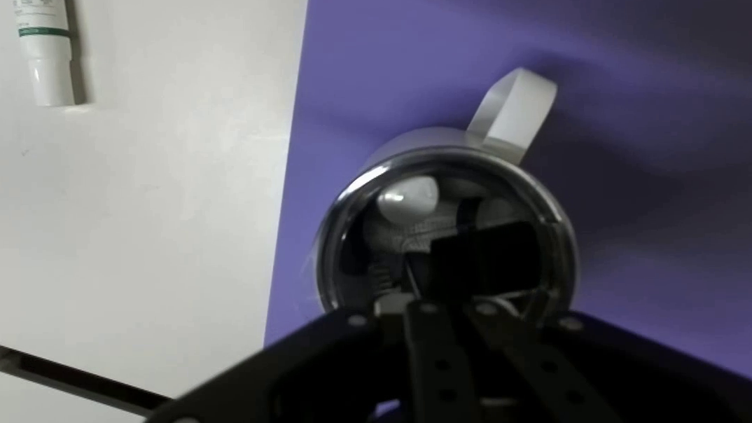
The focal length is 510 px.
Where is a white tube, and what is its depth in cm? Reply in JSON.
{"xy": [43, 29], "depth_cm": 25.5}
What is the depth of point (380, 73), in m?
0.251
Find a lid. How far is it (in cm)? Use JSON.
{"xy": [49, 70], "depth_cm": 26.1}
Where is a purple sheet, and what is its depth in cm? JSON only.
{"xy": [656, 154], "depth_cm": 24.2}
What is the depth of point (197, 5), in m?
0.258
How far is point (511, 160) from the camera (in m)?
0.170
